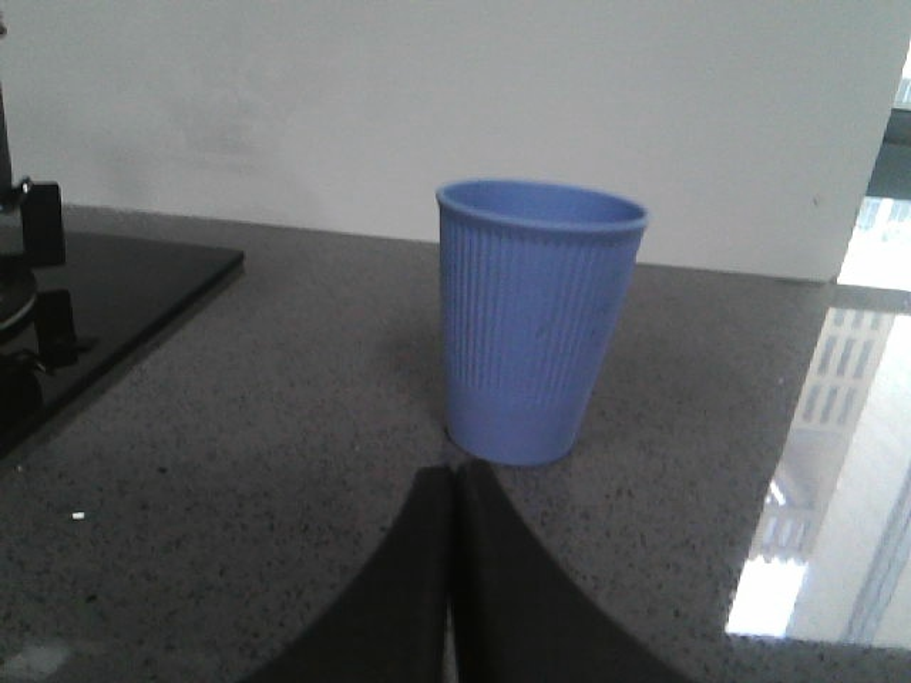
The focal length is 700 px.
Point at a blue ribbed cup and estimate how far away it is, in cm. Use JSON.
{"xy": [540, 320], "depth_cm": 24.3}
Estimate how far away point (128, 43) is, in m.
0.539
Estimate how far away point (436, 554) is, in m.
0.084
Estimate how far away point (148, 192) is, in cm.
58.3
